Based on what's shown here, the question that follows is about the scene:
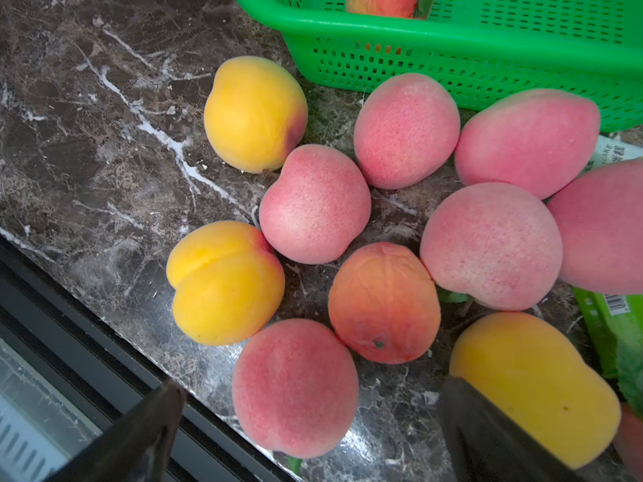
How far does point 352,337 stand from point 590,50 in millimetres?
200

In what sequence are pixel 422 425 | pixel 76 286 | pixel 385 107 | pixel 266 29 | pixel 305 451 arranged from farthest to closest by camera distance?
pixel 266 29
pixel 76 286
pixel 422 425
pixel 385 107
pixel 305 451

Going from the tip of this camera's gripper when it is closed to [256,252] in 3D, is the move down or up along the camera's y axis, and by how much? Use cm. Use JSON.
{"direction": "up", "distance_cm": 4.3}

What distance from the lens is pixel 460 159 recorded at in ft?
0.675

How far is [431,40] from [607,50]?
0.299 ft

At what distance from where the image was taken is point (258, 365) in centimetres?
16.1

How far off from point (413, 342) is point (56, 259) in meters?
0.328

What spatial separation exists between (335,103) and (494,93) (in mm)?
132

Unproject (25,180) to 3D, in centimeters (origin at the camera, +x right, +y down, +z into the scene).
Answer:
(-30.8, -5.8, 26.9)

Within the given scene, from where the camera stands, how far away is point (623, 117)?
0.210m

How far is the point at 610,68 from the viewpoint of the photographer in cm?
15.5

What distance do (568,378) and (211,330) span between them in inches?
7.92

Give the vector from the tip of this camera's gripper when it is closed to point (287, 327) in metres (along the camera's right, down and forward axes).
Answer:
(-0.020, 0.003, 0.082)

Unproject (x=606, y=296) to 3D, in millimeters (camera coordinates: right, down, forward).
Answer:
(209, 38, 205)

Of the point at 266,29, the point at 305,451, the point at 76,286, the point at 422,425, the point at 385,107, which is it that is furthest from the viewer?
the point at 266,29

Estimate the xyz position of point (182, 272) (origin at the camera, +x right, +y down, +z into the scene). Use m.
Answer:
(-0.090, 0.019, 0.171)

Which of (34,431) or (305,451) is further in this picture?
(34,431)

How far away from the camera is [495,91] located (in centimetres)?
21.2

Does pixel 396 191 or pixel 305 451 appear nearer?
pixel 305 451

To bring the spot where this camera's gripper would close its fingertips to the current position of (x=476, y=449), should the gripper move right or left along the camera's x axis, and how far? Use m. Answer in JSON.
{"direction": "right", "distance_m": 0.047}

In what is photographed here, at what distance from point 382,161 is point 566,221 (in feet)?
0.403

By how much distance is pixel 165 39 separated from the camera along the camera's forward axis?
288mm

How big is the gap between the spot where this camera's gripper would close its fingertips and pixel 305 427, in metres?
0.071

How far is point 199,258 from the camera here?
17.0 centimetres

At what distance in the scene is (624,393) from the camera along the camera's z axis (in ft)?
0.598

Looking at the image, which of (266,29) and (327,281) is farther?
(266,29)

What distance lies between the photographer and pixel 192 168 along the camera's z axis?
261mm
